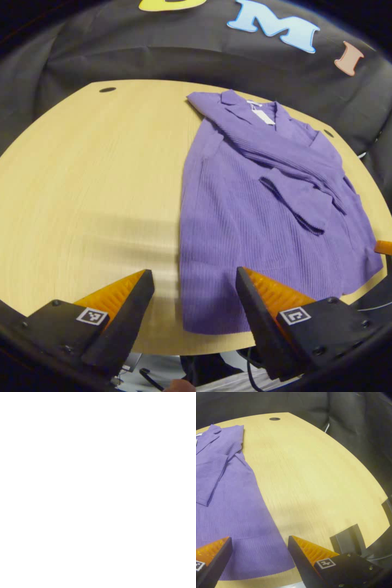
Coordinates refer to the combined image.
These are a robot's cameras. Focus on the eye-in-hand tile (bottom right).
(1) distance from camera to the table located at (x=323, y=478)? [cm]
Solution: The camera is 24.8 centimetres from the table located at (x=323, y=478).
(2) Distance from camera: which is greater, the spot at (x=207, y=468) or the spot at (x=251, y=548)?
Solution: The spot at (x=207, y=468) lies farther out.
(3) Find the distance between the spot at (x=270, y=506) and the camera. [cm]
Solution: It's roughly 19.0 centimetres from the lens.
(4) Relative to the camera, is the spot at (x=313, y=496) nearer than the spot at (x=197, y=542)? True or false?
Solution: false
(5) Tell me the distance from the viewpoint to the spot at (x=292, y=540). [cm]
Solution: I'd estimate 14.3 centimetres.
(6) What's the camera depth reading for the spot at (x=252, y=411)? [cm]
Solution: That's 47.9 centimetres.
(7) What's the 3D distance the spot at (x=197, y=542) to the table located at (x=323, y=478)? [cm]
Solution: Approximately 28.4 centimetres.
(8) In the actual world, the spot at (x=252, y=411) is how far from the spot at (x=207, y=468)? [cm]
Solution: 54.6 centimetres or so.
